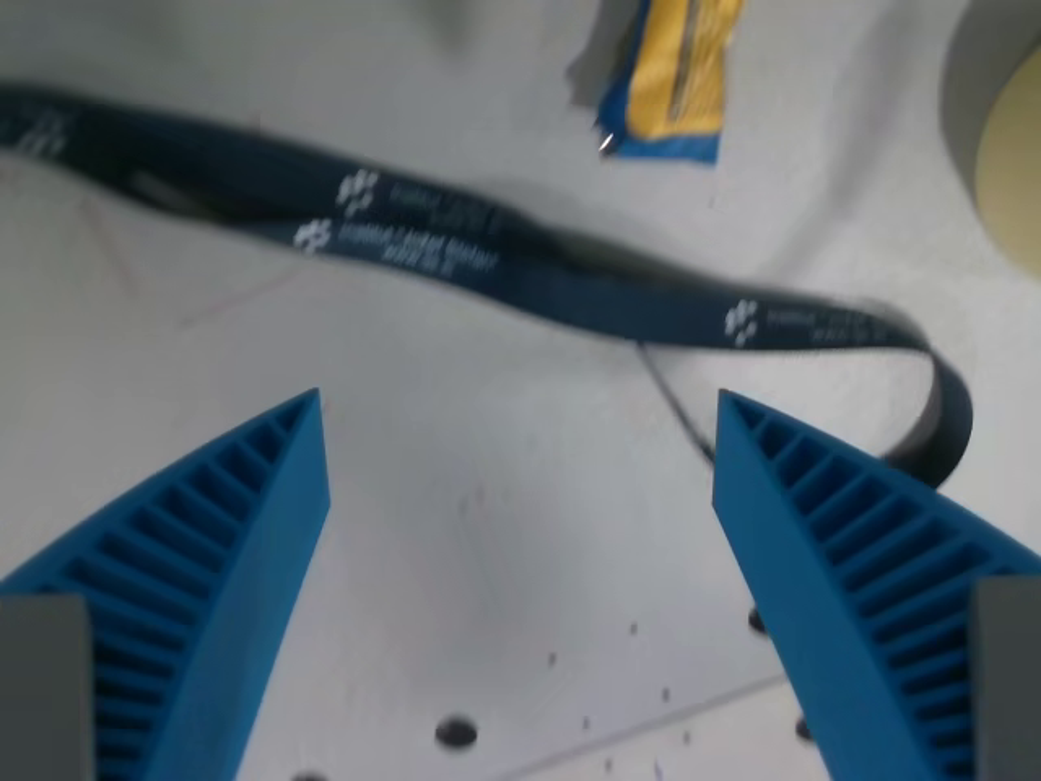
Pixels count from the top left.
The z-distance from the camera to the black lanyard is 32.3 centimetres.
